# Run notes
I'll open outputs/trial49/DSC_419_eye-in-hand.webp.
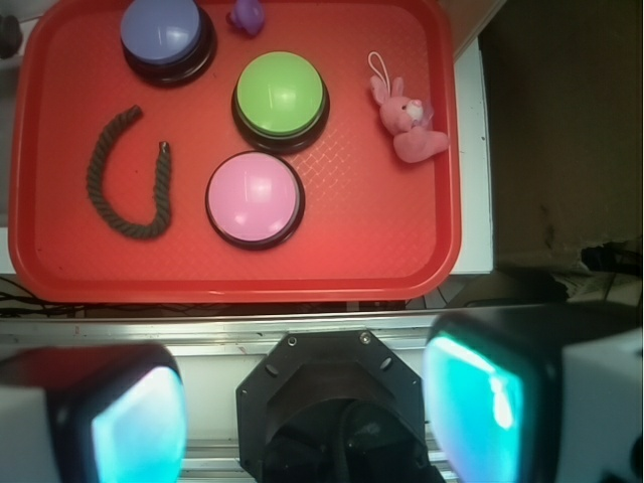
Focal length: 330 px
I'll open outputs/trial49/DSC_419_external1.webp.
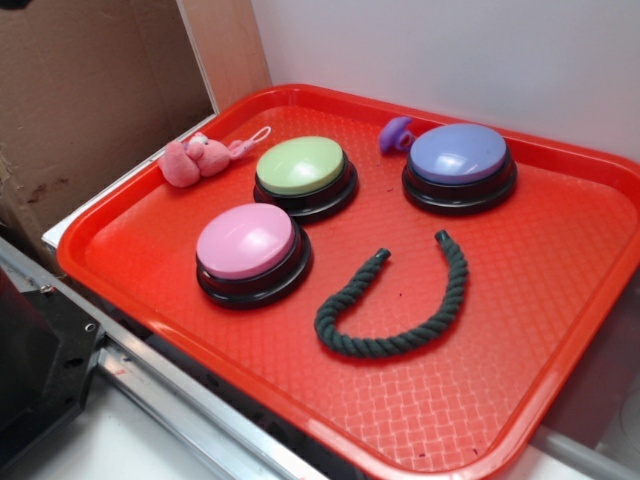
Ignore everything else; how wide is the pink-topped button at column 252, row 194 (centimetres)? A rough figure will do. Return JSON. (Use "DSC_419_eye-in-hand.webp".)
{"value_cm": 8}
